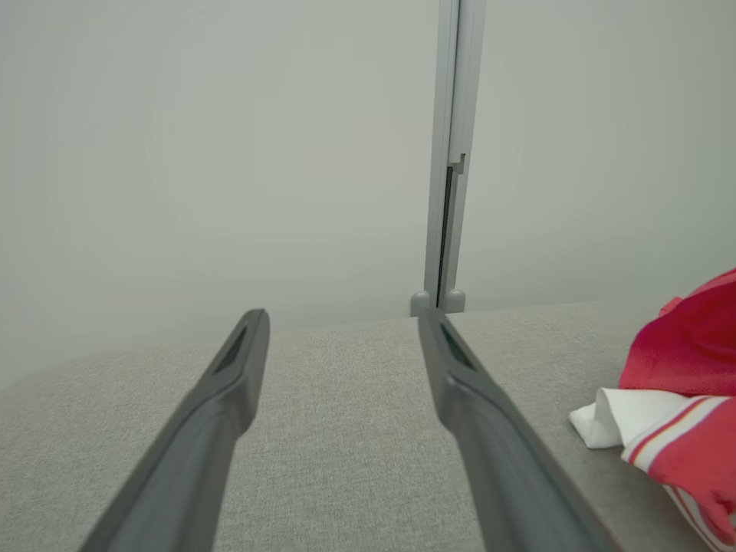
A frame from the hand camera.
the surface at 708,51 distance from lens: 659 mm
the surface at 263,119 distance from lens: 607 mm
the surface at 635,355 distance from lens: 267 mm
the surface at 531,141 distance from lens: 682 mm
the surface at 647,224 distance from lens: 784 mm
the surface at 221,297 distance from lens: 719 mm
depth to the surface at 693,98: 689 mm
